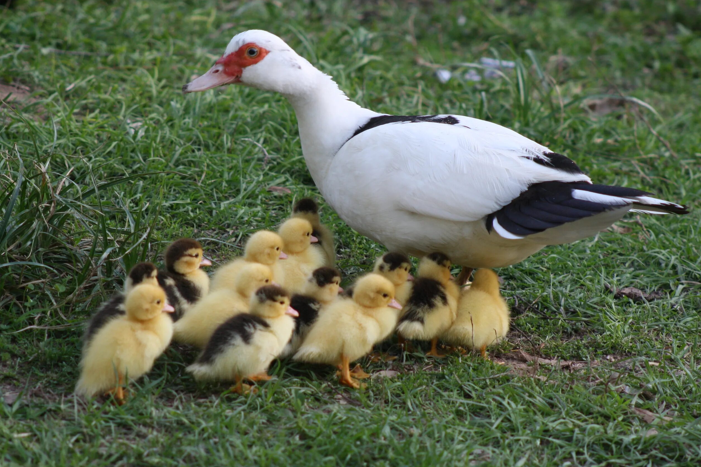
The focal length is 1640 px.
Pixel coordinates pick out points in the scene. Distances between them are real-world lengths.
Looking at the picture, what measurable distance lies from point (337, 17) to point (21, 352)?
28.8 feet

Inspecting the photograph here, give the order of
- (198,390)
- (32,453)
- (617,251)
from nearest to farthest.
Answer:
(32,453), (198,390), (617,251)

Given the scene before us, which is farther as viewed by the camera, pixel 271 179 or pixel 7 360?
pixel 271 179

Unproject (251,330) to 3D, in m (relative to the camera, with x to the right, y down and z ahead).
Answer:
(-0.38, 0.37, 6.25)

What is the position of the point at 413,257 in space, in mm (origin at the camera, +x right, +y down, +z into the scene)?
(353, 137, 9233)

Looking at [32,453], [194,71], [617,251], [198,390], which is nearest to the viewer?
[32,453]

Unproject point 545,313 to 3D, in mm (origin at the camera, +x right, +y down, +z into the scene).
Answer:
(994, 407, 8324)

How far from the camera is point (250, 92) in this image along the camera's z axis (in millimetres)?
11513

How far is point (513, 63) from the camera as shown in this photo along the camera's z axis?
12.9 metres

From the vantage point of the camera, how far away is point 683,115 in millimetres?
12806

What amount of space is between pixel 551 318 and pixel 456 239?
1.07 meters

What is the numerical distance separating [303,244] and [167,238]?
101cm

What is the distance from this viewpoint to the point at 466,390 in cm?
679

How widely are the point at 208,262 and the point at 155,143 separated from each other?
261 centimetres

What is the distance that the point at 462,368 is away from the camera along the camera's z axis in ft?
23.3

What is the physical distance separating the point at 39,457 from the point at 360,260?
152 inches

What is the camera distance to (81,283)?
7.29 m

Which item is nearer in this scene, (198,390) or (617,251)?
(198,390)

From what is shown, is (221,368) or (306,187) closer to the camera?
(221,368)

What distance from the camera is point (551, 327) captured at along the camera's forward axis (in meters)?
8.02

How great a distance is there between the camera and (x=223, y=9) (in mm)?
14516

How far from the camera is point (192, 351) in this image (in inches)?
277

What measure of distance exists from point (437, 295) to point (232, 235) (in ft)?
6.65
